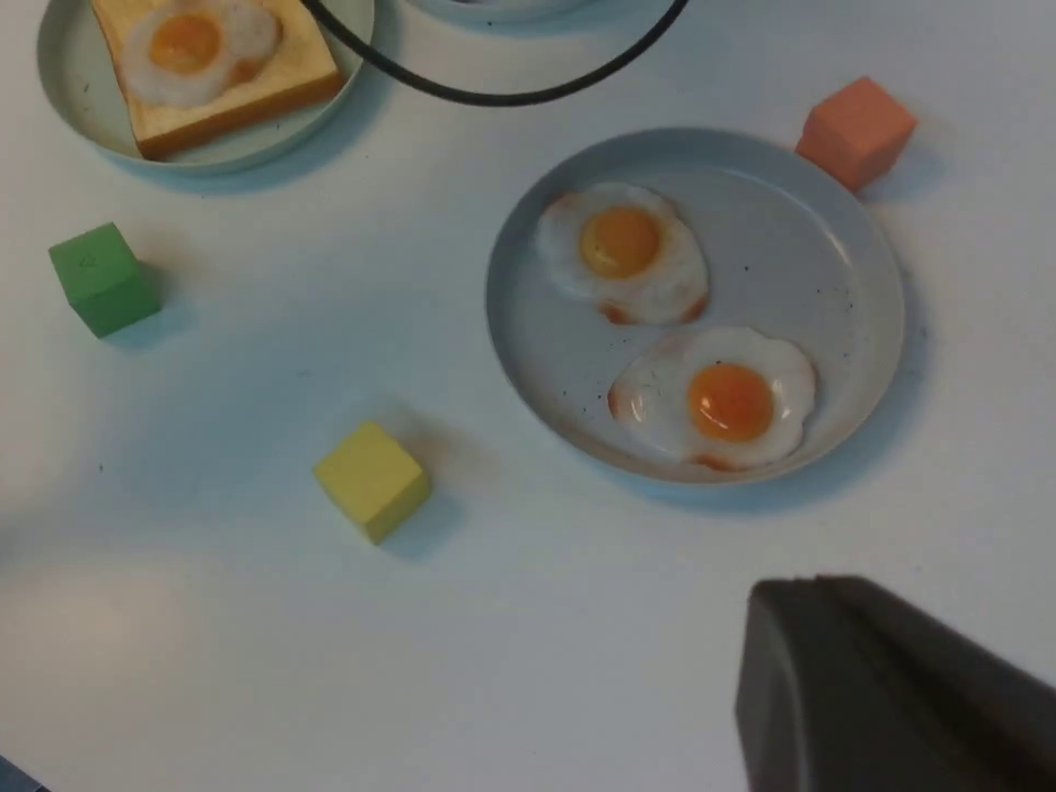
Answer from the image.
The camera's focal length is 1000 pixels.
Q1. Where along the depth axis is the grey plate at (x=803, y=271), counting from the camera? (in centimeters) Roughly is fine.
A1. The camera is 51 cm from the grey plate at (x=803, y=271).

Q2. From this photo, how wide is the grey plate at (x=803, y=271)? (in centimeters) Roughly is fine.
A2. Roughly 20 cm.

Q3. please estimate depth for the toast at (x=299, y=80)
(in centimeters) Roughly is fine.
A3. Close to 54 cm.

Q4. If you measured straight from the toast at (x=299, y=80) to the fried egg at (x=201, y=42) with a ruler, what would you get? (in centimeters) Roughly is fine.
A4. Roughly 6 cm in a straight line.

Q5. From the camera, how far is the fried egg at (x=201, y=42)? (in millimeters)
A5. Somewhere near 549 mm.

